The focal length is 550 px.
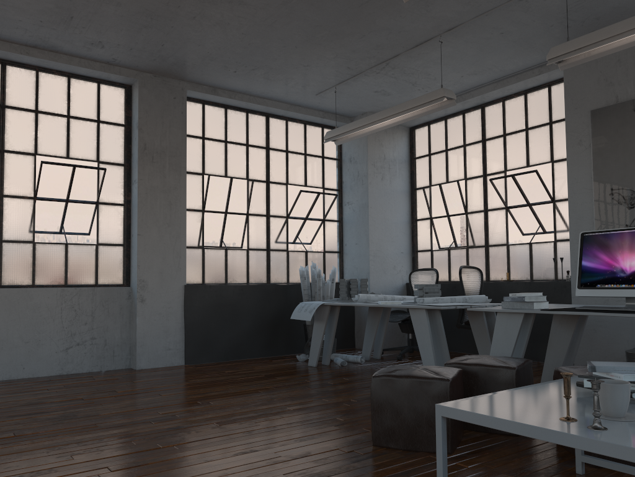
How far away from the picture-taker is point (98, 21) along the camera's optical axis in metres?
4.93

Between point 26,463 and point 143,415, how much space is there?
105 centimetres

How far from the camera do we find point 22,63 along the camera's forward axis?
5595 mm

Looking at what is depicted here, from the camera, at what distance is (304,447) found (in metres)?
3.01

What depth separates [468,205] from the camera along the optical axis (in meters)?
7.21

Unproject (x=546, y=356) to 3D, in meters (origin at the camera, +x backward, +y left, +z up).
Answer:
(-4.60, -1.92, -0.85)

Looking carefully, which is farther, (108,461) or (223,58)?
(223,58)

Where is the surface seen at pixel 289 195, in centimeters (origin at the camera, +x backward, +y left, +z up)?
(-2079, 107, 221)

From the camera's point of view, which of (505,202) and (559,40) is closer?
(559,40)

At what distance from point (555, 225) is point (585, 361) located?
1540 mm

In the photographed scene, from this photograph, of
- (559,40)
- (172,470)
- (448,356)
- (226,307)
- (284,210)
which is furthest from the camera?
(284,210)

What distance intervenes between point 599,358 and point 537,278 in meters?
1.21

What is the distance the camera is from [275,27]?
5.07m

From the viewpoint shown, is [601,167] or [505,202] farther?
[505,202]

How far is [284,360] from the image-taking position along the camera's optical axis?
6.51m

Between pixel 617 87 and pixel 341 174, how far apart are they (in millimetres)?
3703

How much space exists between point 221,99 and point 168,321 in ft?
9.04

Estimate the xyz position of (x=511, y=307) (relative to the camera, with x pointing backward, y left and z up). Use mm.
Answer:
(-4124, -1454, -399)

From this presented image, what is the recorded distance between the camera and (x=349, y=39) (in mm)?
5343

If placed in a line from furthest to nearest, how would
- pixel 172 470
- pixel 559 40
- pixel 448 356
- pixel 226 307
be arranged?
1. pixel 226 307
2. pixel 559 40
3. pixel 448 356
4. pixel 172 470

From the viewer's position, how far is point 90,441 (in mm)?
3180

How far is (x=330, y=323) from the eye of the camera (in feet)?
19.7

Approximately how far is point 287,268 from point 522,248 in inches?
117
